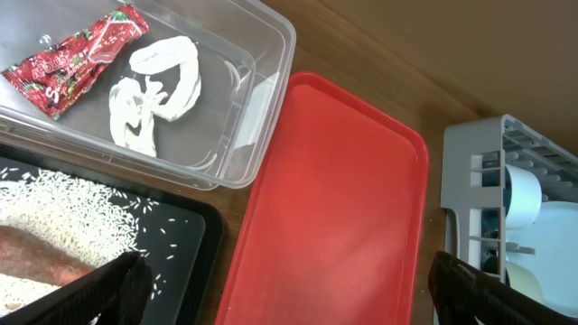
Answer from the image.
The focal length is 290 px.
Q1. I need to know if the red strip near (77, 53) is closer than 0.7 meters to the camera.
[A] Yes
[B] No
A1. A

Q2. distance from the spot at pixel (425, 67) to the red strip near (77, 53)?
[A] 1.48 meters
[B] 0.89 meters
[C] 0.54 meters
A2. C

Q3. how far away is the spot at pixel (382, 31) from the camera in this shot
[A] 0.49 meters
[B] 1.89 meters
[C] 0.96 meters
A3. A

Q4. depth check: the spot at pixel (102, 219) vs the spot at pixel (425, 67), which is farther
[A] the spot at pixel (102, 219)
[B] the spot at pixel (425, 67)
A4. B

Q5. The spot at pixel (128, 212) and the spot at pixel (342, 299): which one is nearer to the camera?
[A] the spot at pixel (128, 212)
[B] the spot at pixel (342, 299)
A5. A

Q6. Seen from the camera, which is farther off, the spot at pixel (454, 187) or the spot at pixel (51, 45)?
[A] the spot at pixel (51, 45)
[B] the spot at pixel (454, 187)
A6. B

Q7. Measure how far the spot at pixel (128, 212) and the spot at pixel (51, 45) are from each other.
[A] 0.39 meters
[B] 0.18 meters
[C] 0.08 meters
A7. B

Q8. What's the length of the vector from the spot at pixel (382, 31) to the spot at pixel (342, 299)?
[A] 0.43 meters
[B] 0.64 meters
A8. A

